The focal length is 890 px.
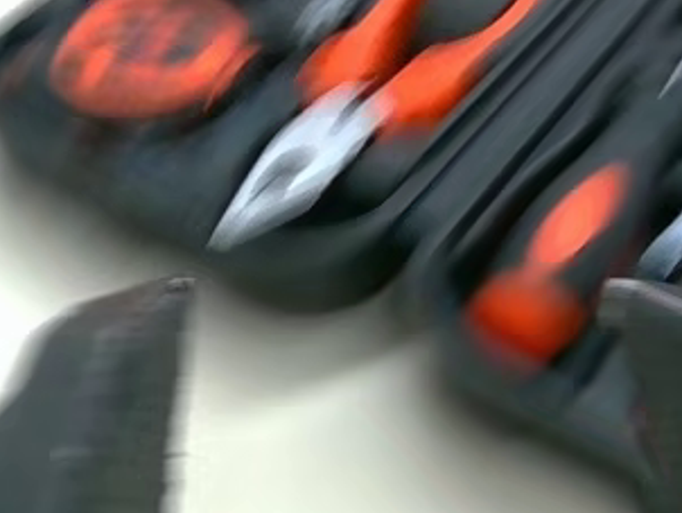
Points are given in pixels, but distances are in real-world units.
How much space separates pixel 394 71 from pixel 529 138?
50mm

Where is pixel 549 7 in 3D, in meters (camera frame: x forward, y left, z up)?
(0.276, -0.063, 0.074)

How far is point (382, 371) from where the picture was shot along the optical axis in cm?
22.9

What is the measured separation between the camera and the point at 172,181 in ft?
0.84

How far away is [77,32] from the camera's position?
297 mm

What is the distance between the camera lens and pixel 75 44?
11.53 inches

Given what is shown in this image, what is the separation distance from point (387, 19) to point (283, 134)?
0.05 metres

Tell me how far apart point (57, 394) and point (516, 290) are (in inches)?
6.06

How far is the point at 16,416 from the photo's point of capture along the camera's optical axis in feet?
0.22

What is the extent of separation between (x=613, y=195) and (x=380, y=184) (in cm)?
6.0

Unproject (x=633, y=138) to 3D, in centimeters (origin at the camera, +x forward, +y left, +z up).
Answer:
(24.5, -7.9, 3.1)

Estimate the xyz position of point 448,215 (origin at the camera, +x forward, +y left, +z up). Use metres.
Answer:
(0.231, -0.027, 0.010)

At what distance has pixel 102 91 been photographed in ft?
0.90

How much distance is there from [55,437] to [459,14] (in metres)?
0.24

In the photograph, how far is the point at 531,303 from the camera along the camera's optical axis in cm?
20.6

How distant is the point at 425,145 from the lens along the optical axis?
0.802 ft

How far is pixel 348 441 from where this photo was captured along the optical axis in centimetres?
21.0
